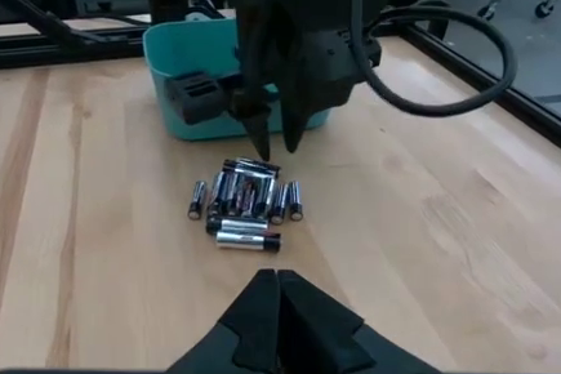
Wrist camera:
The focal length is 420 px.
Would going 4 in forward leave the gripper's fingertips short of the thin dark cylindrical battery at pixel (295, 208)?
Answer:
Yes
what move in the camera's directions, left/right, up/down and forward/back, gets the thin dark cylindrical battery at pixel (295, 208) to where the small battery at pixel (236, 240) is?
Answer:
Left 1.9 in, then down 1.0 in, then back 1.1 in
